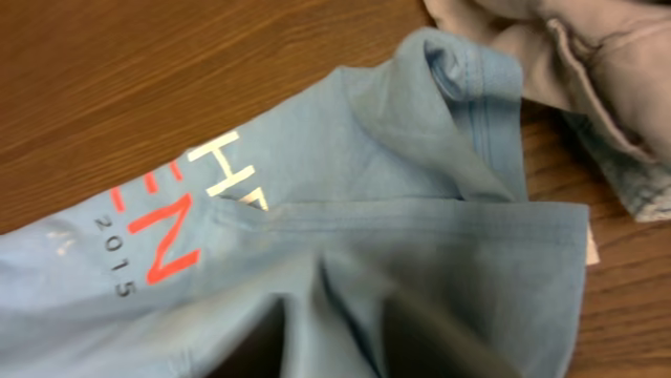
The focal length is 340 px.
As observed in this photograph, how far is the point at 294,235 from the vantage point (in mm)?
194

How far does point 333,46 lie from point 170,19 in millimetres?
128

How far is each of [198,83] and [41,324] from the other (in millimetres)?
211

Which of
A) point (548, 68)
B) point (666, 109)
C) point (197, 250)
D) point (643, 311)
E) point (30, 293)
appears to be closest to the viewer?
point (666, 109)

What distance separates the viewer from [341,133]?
19.3 cm

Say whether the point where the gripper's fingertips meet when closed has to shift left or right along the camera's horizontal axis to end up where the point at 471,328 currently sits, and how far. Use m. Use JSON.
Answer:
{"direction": "right", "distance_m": 0.058}

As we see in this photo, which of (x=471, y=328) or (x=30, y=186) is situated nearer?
(x=471, y=328)

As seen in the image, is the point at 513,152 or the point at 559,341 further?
the point at 513,152

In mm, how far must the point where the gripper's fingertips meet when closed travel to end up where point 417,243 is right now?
78

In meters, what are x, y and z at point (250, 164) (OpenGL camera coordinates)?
(-0.051, 0.014, -0.209)

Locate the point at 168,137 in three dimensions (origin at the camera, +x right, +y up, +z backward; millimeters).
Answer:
(-112, 34, -231)

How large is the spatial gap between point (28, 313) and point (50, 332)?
0.03 metres

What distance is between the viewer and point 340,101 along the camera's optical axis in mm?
195

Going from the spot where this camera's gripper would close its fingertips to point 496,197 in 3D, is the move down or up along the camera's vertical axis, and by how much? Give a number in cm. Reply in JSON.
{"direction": "up", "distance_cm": 3.1}

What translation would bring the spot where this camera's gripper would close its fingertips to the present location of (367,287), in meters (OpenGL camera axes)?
(0.017, -0.014, -0.071)

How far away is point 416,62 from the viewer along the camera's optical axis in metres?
0.12

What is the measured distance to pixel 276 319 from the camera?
8.2 centimetres

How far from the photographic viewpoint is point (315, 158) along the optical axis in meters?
0.20

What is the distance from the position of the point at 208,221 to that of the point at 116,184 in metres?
0.08

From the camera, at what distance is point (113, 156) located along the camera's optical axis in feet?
0.80

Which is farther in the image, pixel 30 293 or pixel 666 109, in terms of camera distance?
pixel 30 293

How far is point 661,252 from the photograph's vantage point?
146 millimetres

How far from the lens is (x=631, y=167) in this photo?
0.12 metres

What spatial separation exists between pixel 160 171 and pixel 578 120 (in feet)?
0.77

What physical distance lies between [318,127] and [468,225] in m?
0.10

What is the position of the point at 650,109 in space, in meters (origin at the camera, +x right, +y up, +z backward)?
(0.086, 0.021, -0.091)

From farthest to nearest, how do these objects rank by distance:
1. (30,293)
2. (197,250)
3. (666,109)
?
(30,293) → (197,250) → (666,109)
